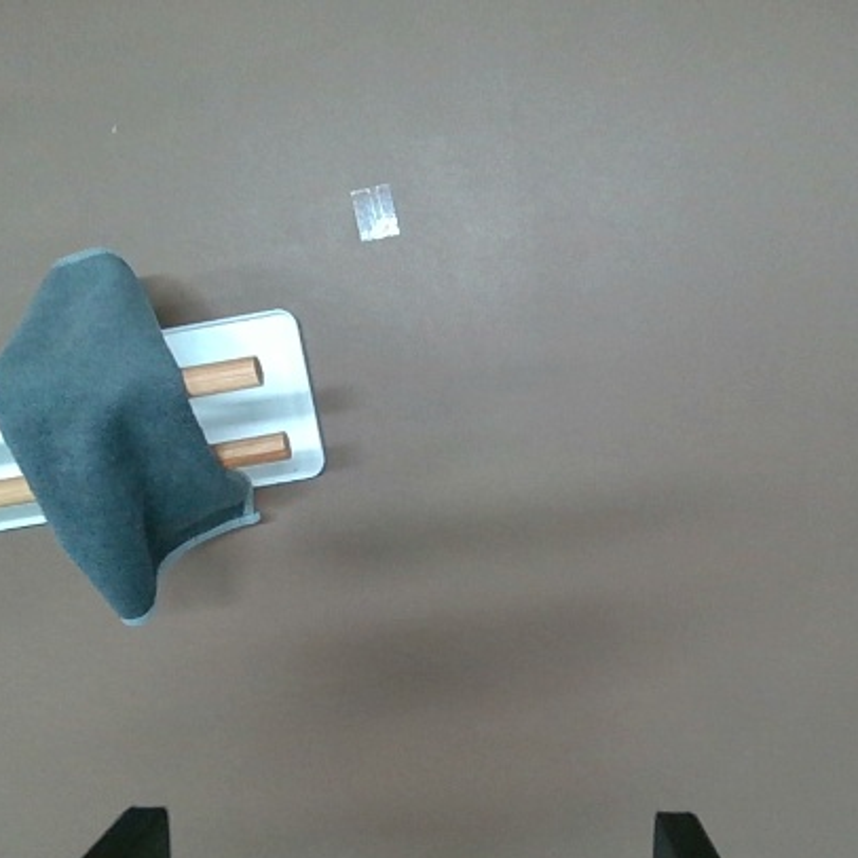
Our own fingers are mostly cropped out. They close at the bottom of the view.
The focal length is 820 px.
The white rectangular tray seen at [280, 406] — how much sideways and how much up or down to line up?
0.108 m to the left, 0.100 m up

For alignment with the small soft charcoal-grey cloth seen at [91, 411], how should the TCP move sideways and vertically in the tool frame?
0.163 m to the left, 0.092 m up

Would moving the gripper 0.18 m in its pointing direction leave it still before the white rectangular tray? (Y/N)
Y

